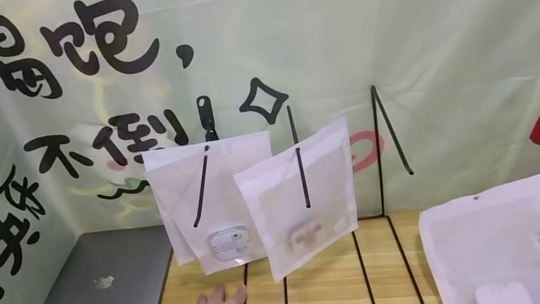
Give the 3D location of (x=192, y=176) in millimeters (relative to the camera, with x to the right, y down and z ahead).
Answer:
(-99, 35, 479)

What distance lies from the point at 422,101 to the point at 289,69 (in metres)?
0.188

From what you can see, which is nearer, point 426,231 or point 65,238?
point 426,231

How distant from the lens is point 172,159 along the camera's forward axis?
0.478 meters

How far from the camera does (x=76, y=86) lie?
1.738 ft

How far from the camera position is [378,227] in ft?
2.195

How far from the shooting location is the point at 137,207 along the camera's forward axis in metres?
0.704

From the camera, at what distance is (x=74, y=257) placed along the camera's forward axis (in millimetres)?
696

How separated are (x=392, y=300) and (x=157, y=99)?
1.520 ft

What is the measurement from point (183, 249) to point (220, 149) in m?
0.204

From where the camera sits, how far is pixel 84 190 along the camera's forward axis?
0.660 m

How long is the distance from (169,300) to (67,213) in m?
0.287

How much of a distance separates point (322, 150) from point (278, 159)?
0.192 ft

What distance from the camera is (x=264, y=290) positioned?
587 millimetres

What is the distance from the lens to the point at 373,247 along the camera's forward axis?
0.633m

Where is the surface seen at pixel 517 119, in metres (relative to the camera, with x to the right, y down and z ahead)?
(0.340, -0.048, 0.564)

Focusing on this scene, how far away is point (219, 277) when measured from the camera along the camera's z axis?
618mm

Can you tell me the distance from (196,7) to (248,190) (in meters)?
0.250

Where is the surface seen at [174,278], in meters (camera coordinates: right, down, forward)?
(-0.166, 0.245, 0.633)
